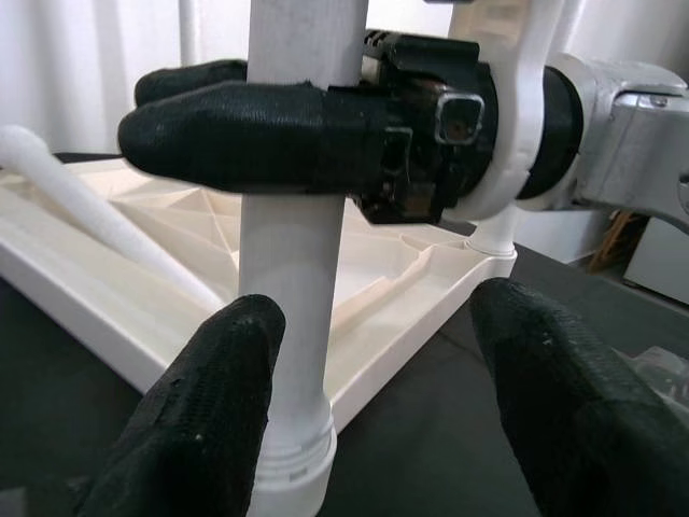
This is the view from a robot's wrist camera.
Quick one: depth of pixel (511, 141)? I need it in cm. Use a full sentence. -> Seen from the camera, pixel (511, 141) lies at a depth of 11.2 cm.
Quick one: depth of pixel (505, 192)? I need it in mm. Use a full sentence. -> The estimated depth of pixel (505, 192) from the camera is 119 mm.
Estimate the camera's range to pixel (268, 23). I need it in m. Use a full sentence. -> The depth of pixel (268, 23) is 0.107 m.
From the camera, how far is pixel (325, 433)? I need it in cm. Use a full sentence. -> The estimated depth of pixel (325, 433) from the camera is 16.5 cm.
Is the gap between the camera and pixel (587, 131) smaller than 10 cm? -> no
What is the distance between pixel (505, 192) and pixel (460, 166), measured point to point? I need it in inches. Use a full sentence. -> The estimated distance from pixel (460, 166) to pixel (505, 192) is 0.7 in.
